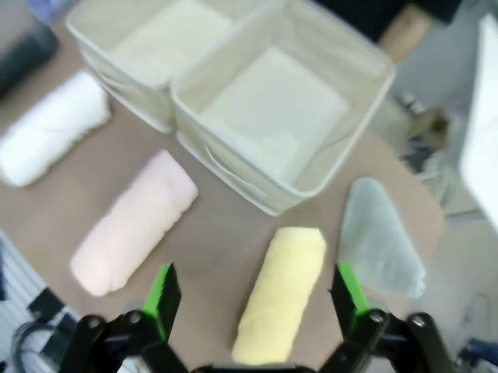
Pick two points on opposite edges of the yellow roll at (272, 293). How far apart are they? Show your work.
Physical size ≈ 8.1 cm
Edges: (253, 286), (306, 306)
Size in pixels = √((306 − 253)² + (306 − 286)²) = 57 px
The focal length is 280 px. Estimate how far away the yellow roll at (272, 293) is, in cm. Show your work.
Distance from the camera = focal length × physical size / size in pixels = 280 × 8.1 / 57 = 39.8 cm
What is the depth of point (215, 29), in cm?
48.7
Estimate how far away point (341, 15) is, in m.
0.453
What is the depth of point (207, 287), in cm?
41.8
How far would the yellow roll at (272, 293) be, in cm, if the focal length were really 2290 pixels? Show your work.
Distance from the camera = focal length × physical size / size in pixels = 2290 × 8.1 / 57 = 325.4 cm
